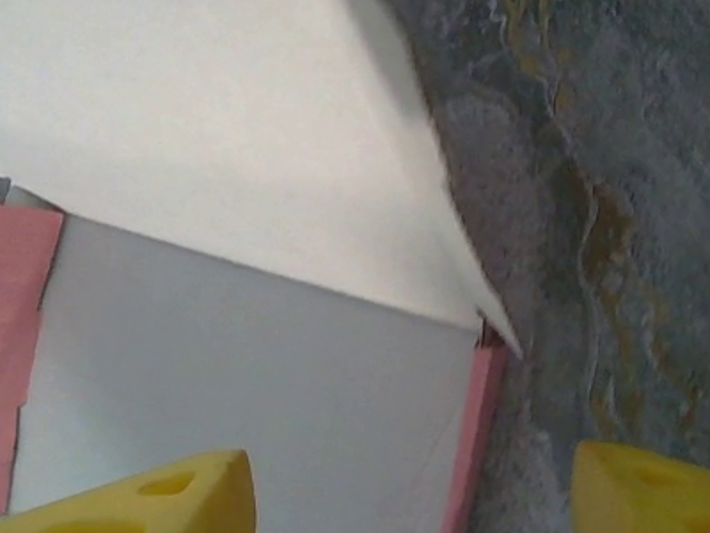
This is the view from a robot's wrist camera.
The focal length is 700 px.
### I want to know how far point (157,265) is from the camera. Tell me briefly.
Roughly 27.0cm from the viewpoint.

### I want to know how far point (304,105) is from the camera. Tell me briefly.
Roughly 12.5cm from the viewpoint.

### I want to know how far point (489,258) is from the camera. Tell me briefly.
Roughly 20.7cm from the viewpoint.

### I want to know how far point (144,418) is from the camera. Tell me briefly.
Roughly 27.3cm from the viewpoint.

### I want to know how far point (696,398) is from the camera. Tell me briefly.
Roughly 18.0cm from the viewpoint.

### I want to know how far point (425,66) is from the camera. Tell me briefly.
Roughly 21.8cm from the viewpoint.

